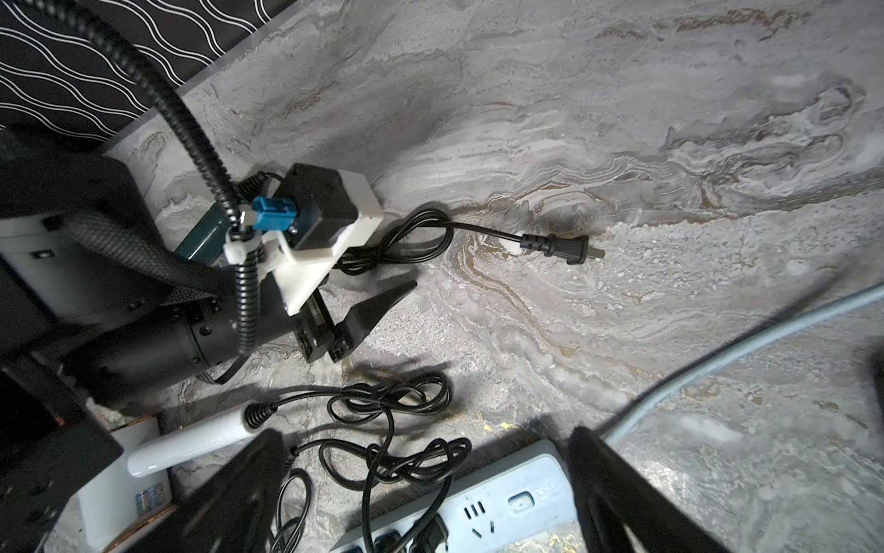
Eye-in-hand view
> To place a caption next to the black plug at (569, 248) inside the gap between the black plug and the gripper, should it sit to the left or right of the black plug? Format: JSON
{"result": "left"}
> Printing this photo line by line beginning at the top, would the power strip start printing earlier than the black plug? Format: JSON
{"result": "no"}
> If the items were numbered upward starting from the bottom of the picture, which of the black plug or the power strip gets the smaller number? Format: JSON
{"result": "the power strip"}
